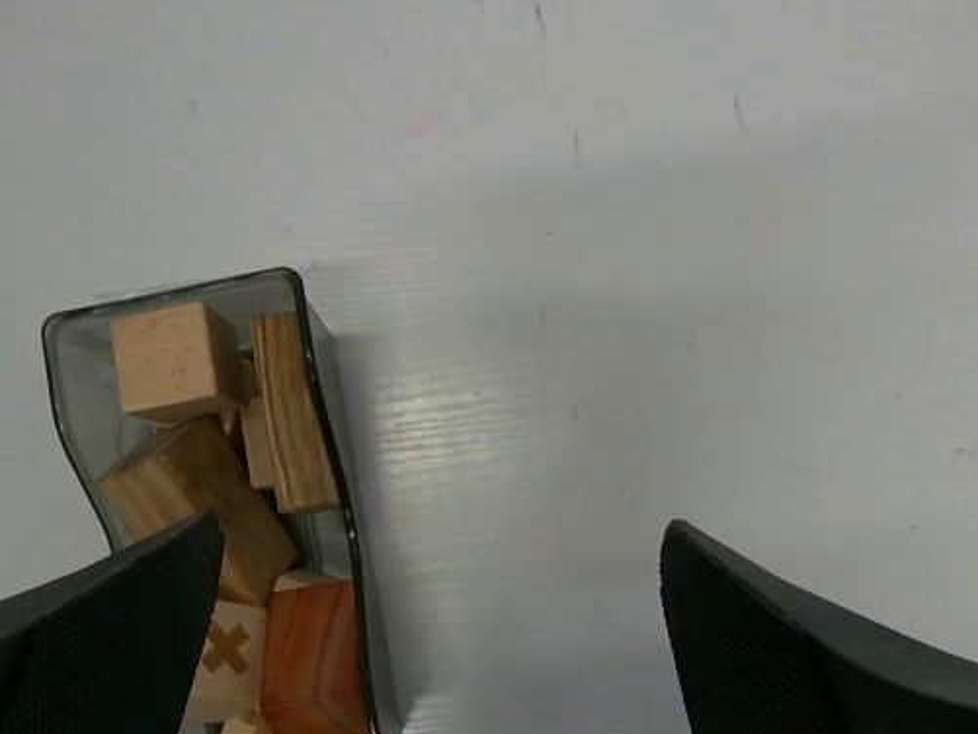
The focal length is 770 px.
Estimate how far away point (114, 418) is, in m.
0.251
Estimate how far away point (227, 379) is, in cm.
23.5
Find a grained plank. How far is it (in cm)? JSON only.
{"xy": [295, 412], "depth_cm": 22.6}
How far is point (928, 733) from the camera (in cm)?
6.2
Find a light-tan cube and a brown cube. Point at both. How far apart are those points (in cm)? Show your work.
Light-tan cube: at (172, 358), depth ≈ 22.8 cm
Brown cube: at (196, 492), depth ≈ 23.5 cm
Gap in the image plane ≈ 4.1 cm
Depth gap = 23.5 - 22.8 = 0.7 cm
Straight-line distance = √(gap in the image plane² + depth gap²) = √(4.1² + 0.7²) = 4.2 cm
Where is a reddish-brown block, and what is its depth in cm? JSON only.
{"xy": [319, 676], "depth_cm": 22.7}
